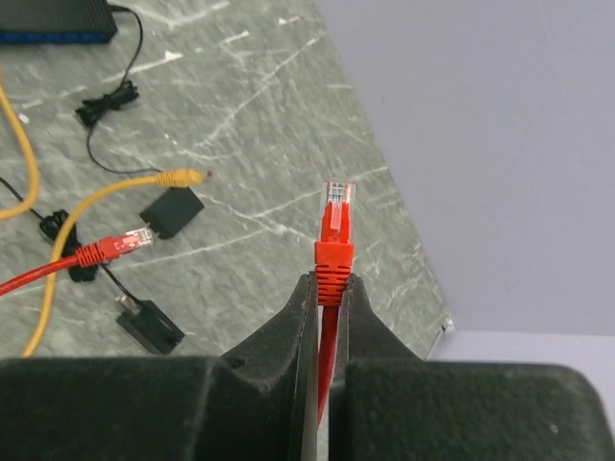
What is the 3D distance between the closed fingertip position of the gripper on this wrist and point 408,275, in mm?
618

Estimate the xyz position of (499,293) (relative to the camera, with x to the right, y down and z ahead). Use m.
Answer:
(0.353, 0.116, 0.734)

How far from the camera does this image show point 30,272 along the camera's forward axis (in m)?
0.331

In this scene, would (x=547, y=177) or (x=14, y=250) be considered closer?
(x=14, y=250)

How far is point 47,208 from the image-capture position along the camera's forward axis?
0.374 meters

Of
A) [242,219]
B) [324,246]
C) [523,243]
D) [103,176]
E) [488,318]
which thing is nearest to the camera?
[324,246]

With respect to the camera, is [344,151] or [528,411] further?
[344,151]

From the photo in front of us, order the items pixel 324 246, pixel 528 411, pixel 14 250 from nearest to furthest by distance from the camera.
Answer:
pixel 528 411
pixel 324 246
pixel 14 250

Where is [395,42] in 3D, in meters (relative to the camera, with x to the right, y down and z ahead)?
(0.131, -0.279, 0.606)

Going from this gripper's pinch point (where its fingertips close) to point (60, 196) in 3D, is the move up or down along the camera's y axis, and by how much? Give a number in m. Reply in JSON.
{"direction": "up", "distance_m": 0.048}

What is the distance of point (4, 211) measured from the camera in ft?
1.148

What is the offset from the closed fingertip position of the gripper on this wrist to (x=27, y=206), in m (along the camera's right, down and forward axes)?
(-0.233, -0.038, 0.208)

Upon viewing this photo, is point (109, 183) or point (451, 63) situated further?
point (451, 63)

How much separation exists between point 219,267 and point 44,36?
262 mm

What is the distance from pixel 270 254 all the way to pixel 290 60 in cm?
27.7

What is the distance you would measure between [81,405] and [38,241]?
0.391 metres

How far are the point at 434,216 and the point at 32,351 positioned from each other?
59.8 centimetres

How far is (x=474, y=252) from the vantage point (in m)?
0.719

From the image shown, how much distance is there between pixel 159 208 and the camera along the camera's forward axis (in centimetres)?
41.5

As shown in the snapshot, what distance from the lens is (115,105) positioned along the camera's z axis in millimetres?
412

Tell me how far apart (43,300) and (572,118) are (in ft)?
2.018

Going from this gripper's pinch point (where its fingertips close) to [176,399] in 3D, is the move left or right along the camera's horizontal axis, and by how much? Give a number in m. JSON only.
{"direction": "left", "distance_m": 0.020}

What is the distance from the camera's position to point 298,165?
58.0cm

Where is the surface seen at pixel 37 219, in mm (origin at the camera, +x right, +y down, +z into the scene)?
(-223, -9, 369)

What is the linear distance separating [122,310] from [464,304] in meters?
0.631

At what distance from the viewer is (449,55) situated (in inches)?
22.32

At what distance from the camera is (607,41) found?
0.445m
